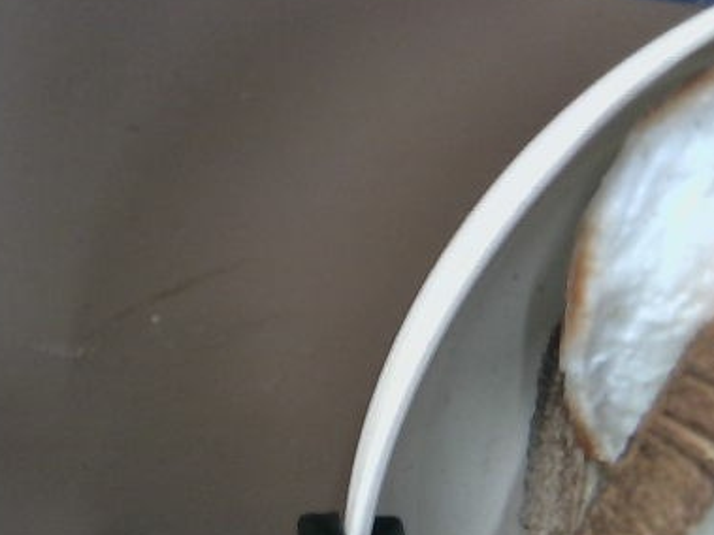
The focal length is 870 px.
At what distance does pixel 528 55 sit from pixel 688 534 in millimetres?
89

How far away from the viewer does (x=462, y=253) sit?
156 millimetres

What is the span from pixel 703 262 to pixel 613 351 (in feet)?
0.07

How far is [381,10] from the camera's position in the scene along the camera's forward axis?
14.3cm

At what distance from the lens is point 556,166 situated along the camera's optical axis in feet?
0.51

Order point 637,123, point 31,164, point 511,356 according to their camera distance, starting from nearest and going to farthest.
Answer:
point 31,164
point 637,123
point 511,356

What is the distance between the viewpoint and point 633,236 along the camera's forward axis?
154 millimetres

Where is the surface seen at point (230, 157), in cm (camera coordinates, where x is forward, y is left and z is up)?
(14.0, 2.0, 1.8)

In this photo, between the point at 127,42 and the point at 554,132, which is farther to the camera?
the point at 554,132

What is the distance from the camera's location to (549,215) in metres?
0.16

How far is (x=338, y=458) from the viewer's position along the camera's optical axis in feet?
0.55

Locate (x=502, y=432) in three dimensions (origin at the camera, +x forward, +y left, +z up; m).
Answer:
(0.178, -0.029, -0.033)

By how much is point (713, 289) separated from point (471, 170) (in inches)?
1.81

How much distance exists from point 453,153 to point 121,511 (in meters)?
0.09

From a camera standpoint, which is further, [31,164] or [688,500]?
[688,500]

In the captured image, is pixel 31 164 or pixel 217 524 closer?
pixel 31 164

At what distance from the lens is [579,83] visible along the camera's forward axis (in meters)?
0.17

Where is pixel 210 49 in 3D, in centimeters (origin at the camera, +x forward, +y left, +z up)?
(13.3, 2.3, 3.4)

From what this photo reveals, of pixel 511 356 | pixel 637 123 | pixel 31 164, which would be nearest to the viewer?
pixel 31 164

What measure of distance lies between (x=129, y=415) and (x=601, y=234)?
87 mm

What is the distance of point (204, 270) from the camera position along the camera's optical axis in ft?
0.47

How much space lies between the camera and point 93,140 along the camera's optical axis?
13.0cm

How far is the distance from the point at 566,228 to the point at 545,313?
0.02 metres
